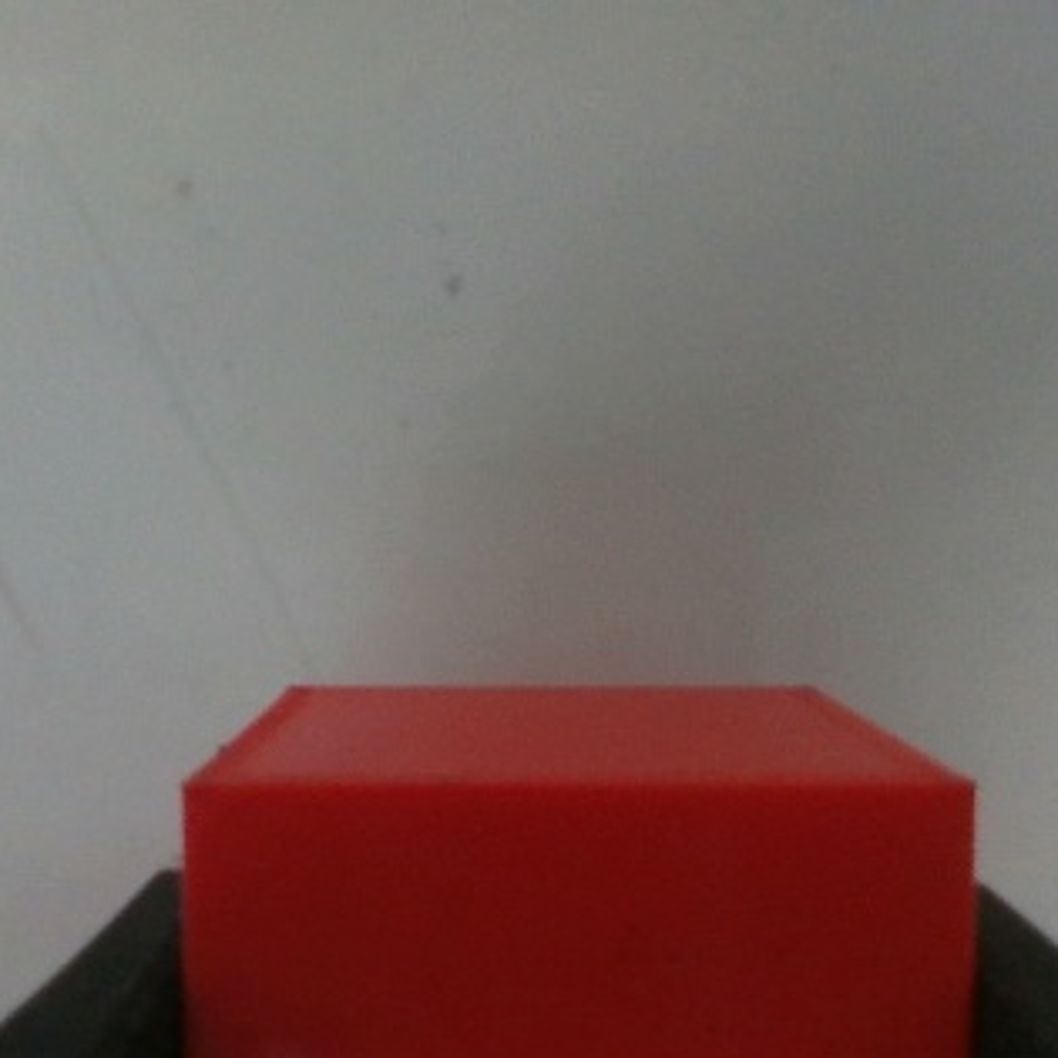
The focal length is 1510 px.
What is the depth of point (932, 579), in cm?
16.7
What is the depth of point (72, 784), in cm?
16.5
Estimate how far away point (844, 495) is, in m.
0.167
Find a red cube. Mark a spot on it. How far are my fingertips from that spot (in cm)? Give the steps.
Where the fingertips would meet: at (545, 1021), depth ≈ 11.9 cm
Red cube: at (582, 908), depth ≈ 9.7 cm
Ahead = object depth − fingertip depth = 9.7 − 11.9 = -2.2 cm
Right of the fingertips ≈ 0.1 cm
Down from the fingertips ≈ -1.3 cm
Total distance = √(ahead² + right² + down²) = √((-2.2)² + 0.1² + (-1.3)²) = 2.6 cm
